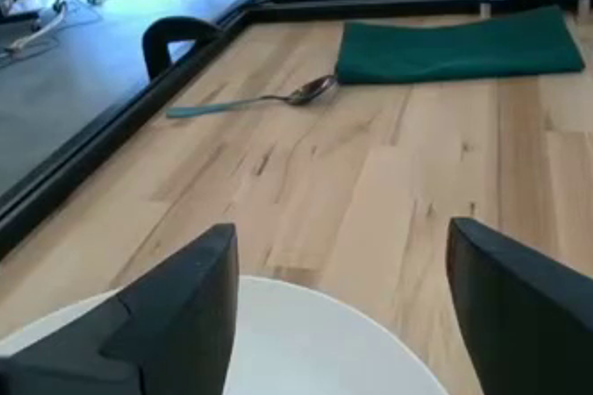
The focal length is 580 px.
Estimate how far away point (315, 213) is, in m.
0.397
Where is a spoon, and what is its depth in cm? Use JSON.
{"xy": [318, 86], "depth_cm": 55.2}
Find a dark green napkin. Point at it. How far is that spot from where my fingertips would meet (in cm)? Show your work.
Where the fingertips would meet: pixel (339, 246), depth ~ 11.0 cm
Dark green napkin: pixel (520, 43), depth ~ 57.5 cm
Ahead = object depth - fingertip depth = 57.5 - 11.0 = 46.5 cm
Right of the fingertips ~ 22.3 cm
Down from the fingertips ~ -12.0 cm
Distance = sqrt(ahead**2 + right**2 + down**2) = sqrt(46.5**2 + 22.3**2 + (-12.0)**2) = 52.9 cm
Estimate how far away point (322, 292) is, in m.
0.330
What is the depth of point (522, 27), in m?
0.601
